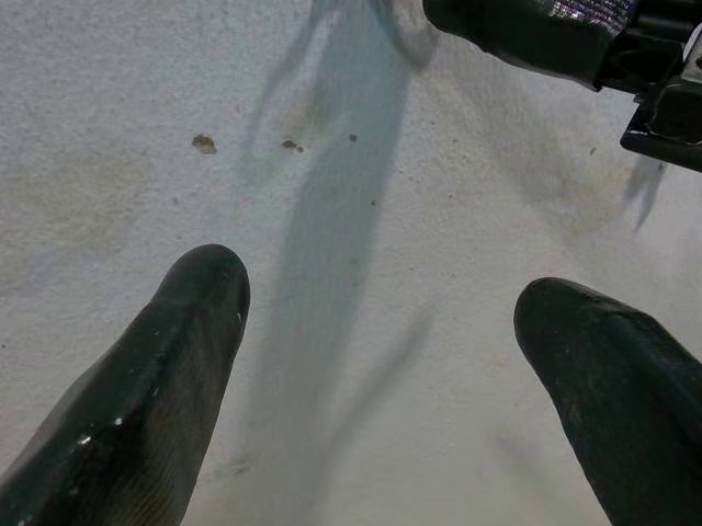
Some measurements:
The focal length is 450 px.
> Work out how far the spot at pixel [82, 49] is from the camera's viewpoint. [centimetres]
14.4 centimetres.
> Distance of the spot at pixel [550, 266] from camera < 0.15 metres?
No.
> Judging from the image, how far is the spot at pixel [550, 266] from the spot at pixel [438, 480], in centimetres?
19.1 centimetres.
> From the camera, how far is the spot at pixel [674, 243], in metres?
0.336 metres.
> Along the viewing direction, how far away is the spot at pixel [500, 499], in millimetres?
404 millimetres.
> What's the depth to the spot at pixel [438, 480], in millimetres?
351 millimetres.
